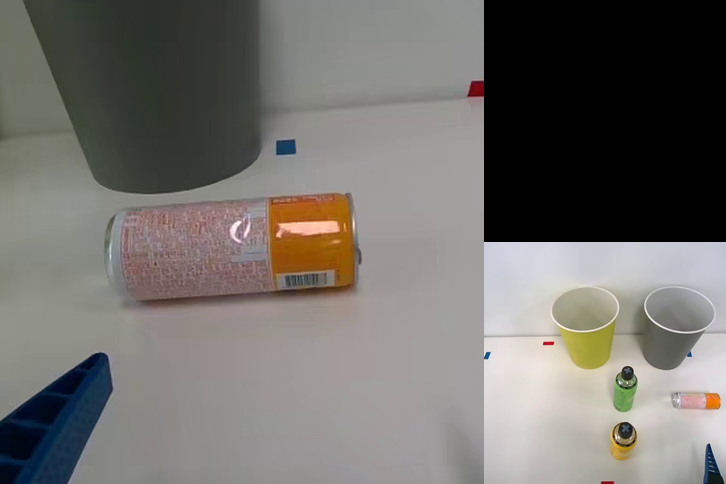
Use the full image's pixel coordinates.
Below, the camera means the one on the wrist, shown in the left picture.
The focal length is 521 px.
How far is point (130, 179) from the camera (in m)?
0.419
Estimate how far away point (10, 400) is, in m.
0.240
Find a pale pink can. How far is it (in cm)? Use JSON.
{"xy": [235, 246], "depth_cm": 27.0}
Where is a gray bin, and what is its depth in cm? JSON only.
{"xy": [145, 19], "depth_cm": 34.9}
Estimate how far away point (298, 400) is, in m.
0.230
